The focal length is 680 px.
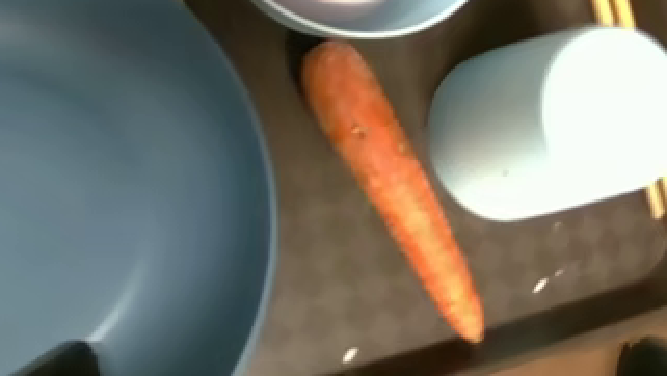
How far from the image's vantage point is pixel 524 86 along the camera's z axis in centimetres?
22.8

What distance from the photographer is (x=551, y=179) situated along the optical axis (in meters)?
0.233

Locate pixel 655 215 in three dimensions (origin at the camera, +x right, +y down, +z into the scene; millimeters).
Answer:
(153, 13, 317)

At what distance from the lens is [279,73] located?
27.9 cm

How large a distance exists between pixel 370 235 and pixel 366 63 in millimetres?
73

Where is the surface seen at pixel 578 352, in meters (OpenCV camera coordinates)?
(0.111, 0.074, 0.307)

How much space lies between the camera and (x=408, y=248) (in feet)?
0.893

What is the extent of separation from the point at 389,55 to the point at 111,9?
4.56 inches

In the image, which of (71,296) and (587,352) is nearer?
(71,296)

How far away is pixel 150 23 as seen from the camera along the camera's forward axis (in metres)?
0.236

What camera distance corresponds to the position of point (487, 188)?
0.879 feet

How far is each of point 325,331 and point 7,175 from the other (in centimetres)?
13.5

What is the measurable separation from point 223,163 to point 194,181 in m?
0.020

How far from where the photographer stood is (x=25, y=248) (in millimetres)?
253

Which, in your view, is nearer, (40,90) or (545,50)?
(545,50)

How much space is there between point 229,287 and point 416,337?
91 millimetres

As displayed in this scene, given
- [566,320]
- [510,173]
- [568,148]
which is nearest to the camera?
[568,148]

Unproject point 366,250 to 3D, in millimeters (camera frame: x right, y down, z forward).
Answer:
(14, 26, 284)

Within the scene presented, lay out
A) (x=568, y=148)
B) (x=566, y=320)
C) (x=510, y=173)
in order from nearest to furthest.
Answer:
(x=568, y=148) < (x=510, y=173) < (x=566, y=320)

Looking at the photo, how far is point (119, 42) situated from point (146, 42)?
1.4 cm

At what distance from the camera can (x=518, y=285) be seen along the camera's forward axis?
0.984 ft

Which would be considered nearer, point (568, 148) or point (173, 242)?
point (568, 148)

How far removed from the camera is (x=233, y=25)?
275 millimetres
